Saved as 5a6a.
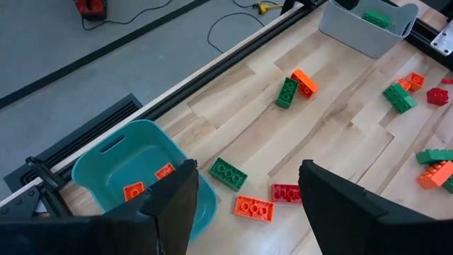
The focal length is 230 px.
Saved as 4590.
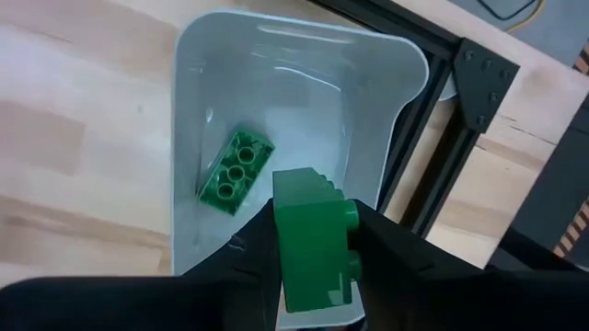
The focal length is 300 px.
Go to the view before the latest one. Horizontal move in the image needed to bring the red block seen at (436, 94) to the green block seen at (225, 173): left.
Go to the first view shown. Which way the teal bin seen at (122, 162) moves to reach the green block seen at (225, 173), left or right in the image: right.
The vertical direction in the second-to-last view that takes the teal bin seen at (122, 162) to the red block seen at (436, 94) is up.
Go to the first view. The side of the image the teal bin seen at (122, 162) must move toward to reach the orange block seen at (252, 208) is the right.
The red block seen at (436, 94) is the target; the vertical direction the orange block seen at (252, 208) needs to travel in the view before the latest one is up.
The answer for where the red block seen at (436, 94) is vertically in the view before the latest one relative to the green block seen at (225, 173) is up.
